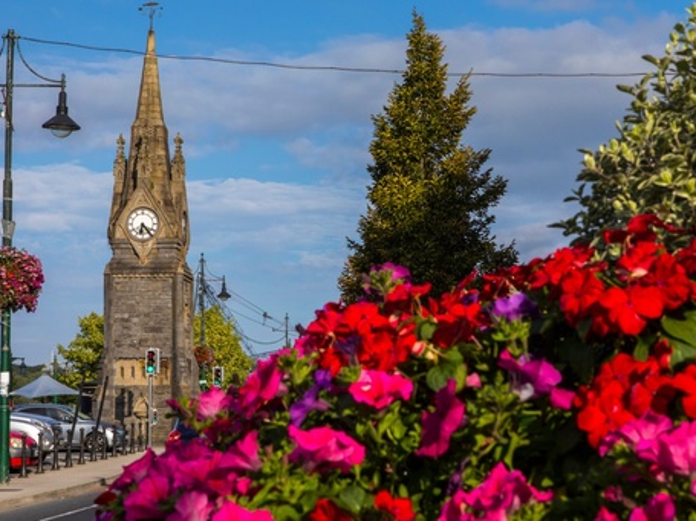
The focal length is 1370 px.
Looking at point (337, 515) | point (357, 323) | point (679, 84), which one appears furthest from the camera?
point (679, 84)

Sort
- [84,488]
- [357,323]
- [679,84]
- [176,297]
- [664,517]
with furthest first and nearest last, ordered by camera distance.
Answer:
[176,297] > [84,488] > [679,84] > [357,323] > [664,517]

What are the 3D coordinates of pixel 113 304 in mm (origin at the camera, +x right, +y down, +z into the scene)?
(-13279, 2517, 77982)

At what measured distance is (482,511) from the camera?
10.4 ft

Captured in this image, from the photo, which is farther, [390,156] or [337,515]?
[390,156]

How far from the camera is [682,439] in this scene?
297cm

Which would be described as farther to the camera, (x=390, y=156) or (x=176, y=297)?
(x=176, y=297)

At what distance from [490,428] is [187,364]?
7486 cm

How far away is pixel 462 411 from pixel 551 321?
0.42 metres

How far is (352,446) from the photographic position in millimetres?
3482

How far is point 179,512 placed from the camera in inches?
136

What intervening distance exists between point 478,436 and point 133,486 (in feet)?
3.61

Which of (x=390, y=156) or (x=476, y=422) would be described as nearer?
(x=476, y=422)

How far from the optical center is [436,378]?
3.69m

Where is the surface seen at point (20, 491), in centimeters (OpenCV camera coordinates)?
(-582, 411, 2446)

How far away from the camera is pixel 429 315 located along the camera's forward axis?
167 inches

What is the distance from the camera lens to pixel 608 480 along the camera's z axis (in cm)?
316

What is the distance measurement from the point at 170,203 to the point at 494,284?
76360 millimetres

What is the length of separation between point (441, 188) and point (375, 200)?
196 centimetres

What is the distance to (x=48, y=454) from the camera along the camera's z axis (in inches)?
1624

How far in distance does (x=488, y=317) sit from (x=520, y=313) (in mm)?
182

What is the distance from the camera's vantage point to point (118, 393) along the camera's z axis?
244ft

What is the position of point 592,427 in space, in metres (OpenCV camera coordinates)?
(0.59, 0.40, 3.30)
